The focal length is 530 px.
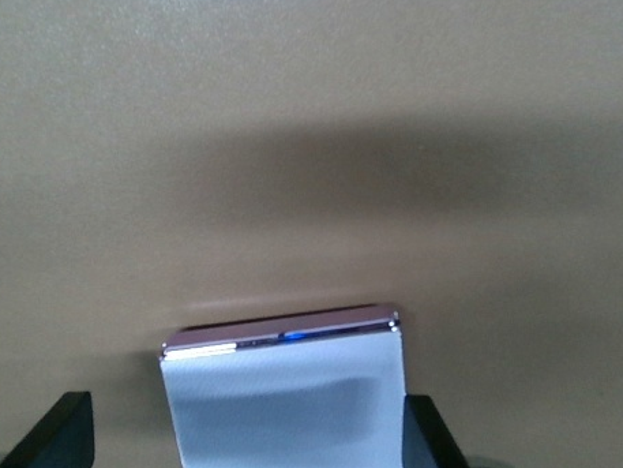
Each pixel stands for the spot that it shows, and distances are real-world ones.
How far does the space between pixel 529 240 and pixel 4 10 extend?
0.171 metres

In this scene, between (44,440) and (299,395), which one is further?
(299,395)

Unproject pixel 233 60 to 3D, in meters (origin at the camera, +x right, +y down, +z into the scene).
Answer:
(-0.023, -0.050, 0.150)

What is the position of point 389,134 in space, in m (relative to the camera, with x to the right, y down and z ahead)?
(0.023, -0.030, 0.157)

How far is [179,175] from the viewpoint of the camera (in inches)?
6.29

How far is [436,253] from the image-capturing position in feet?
0.550

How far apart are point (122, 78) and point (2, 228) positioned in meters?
0.063

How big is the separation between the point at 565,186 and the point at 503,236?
2.3 centimetres

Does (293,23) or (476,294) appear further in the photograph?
(476,294)

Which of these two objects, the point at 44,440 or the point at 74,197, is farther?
the point at 74,197

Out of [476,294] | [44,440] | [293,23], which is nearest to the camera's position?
[44,440]

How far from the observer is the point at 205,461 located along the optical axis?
170 millimetres

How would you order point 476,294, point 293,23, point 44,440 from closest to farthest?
point 44,440 → point 293,23 → point 476,294

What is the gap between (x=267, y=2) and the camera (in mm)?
146

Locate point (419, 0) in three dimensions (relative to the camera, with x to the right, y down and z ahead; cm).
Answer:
(3.0, -6.5, 14.7)

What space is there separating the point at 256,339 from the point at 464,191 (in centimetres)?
7.8

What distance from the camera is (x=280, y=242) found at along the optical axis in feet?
0.545

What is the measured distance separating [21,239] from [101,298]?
3.2 centimetres

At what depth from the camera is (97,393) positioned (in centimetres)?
18.1

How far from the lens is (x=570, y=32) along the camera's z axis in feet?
0.490

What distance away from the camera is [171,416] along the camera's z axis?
18.4 centimetres

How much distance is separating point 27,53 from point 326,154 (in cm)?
9.3

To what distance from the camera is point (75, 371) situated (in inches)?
7.02
